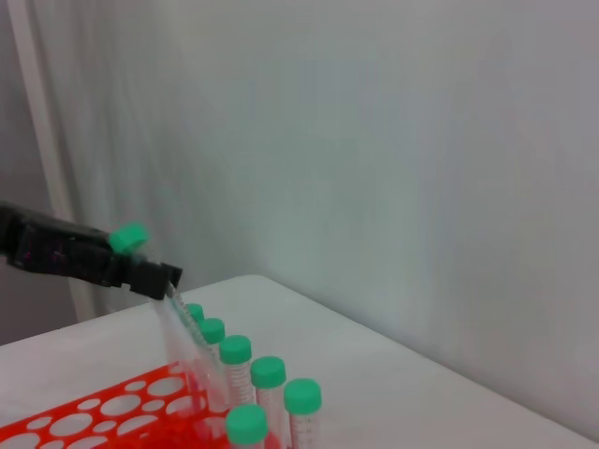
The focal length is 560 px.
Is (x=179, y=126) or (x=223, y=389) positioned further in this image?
(x=179, y=126)

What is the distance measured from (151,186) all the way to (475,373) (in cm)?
67.2

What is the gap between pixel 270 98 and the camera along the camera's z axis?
2.100ft

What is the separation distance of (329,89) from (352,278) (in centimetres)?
19.3

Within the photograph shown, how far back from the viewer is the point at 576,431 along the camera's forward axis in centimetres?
41.3

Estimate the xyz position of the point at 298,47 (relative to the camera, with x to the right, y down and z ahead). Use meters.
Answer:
(-0.008, -0.183, 0.582)

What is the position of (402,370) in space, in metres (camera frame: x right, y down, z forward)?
(0.083, 0.124, 0.484)

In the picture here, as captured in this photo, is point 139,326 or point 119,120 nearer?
point 139,326

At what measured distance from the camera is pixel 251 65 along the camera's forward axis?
65.8 cm

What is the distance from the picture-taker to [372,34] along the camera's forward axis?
0.496 meters

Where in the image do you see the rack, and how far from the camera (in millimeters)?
[103,415], 405 millimeters

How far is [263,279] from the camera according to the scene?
71.6 centimetres

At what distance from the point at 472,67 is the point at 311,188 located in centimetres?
23.8

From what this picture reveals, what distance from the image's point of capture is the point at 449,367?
50.2 centimetres

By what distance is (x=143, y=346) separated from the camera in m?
0.539

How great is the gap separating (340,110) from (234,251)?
1.016 feet

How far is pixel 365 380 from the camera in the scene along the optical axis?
473 mm

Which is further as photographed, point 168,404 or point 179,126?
point 179,126

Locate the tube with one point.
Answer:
[192,341]
